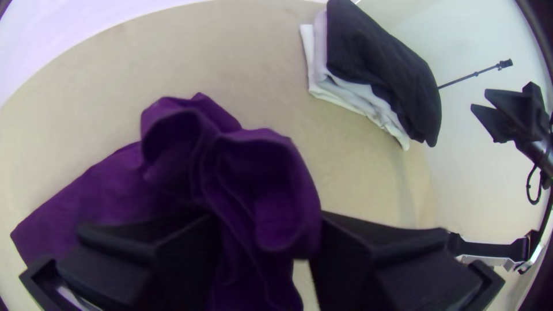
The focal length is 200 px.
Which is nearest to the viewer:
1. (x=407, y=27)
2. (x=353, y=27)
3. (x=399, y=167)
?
(x=353, y=27)

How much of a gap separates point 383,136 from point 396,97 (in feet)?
0.40

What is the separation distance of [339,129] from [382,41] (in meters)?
0.16

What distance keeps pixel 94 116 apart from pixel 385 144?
474 mm

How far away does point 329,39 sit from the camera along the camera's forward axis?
0.22 m

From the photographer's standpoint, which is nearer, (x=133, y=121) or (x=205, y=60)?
(x=133, y=121)

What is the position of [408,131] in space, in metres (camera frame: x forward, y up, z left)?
(0.321, 0.056, -0.294)

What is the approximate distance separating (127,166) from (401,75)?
362 mm

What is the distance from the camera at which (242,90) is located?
0.761ft

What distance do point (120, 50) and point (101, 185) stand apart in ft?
0.53

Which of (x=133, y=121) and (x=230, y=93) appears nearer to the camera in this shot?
(x=133, y=121)

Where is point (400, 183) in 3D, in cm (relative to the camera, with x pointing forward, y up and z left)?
(36.3, -5.4, -30.5)

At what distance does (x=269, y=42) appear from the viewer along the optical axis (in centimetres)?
26.4

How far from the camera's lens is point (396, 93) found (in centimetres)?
24.3

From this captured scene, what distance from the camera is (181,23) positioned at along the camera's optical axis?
0.684ft

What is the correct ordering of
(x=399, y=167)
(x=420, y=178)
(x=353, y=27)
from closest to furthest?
(x=353, y=27) → (x=399, y=167) → (x=420, y=178)

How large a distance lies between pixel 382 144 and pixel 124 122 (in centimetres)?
42.4

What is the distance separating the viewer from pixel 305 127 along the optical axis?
0.865 ft

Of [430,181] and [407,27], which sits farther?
[407,27]

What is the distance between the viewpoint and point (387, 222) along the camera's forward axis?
0.32 m

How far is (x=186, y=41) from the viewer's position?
209 millimetres

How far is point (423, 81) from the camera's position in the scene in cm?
25.6

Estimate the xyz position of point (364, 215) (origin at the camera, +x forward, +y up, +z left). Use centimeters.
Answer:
(29.2, -9.4, -17.0)
